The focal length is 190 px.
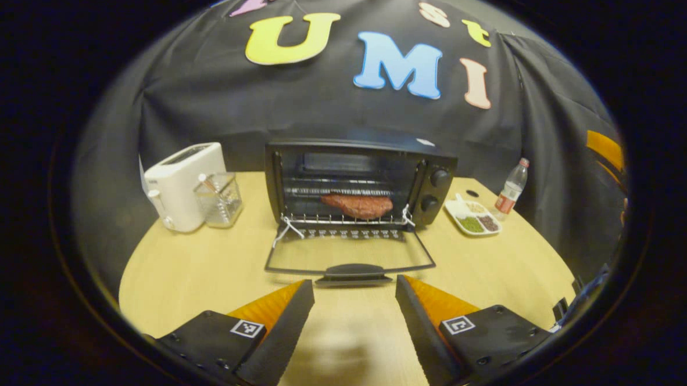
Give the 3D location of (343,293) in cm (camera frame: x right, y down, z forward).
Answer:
(-0.1, 18.6, 26.1)

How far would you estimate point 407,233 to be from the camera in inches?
15.69

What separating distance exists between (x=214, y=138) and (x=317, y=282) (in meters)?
0.650

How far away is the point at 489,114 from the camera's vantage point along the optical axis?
616mm

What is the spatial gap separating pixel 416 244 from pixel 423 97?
61.2 cm

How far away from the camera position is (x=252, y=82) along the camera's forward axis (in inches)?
18.47

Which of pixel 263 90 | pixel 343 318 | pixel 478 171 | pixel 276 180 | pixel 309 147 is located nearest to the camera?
pixel 343 318

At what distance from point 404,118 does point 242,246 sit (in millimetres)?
694

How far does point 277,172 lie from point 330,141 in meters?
0.116

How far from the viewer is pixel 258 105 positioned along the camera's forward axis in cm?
52.4

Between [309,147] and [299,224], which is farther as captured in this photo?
[299,224]

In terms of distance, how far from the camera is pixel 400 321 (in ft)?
0.682

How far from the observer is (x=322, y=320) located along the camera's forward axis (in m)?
0.211

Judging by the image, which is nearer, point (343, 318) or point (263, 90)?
point (343, 318)

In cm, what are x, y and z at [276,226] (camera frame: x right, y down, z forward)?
(-15.6, 8.8, 40.4)

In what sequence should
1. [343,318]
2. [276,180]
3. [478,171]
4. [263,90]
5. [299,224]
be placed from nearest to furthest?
[343,318]
[276,180]
[299,224]
[263,90]
[478,171]

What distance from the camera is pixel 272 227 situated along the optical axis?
1.316 ft

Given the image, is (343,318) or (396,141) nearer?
(343,318)

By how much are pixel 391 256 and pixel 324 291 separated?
0.502 feet

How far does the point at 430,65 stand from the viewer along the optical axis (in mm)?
517

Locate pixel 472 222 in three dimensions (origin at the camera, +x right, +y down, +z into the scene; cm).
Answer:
(35.9, 9.2, 42.4)

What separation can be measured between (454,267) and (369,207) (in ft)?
0.764

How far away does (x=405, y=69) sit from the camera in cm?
52.5
